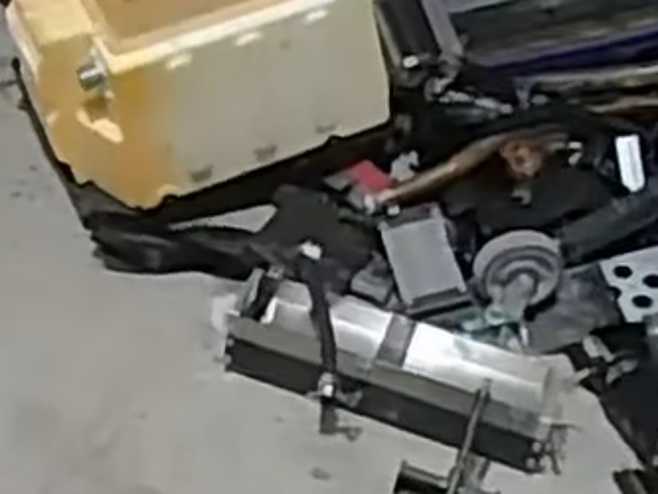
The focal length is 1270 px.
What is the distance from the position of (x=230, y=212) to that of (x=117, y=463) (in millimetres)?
411

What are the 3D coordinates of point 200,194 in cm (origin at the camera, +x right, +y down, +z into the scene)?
(-15.4, -6.2, 150.6)

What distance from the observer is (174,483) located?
1.242 meters

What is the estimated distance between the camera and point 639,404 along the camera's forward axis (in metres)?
1.363

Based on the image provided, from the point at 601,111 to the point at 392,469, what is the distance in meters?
0.609

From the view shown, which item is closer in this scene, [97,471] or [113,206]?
[97,471]

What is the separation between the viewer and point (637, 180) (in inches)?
64.83

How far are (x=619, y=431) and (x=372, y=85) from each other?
1.607 feet

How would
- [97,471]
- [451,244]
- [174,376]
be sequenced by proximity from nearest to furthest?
[97,471] < [174,376] < [451,244]

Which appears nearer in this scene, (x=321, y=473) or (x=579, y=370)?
(x=321, y=473)

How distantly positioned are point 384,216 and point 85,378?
42.9cm

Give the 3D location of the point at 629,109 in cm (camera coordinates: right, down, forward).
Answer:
(37.8, -17.5, 164.2)

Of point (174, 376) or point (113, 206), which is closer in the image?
point (174, 376)

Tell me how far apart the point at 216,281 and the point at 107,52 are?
29.4cm

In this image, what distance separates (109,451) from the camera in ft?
4.136

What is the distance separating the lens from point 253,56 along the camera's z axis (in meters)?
1.424

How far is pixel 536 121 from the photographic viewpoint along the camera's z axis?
1.642m

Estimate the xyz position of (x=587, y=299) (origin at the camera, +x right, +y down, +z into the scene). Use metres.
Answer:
(0.297, 0.059, 1.509)

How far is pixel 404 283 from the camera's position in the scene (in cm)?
148.2

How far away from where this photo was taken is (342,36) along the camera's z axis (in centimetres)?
148.4

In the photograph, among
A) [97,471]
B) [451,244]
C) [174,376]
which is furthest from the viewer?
[451,244]

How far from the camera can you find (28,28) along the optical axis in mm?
1451

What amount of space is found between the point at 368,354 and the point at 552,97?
0.521 meters
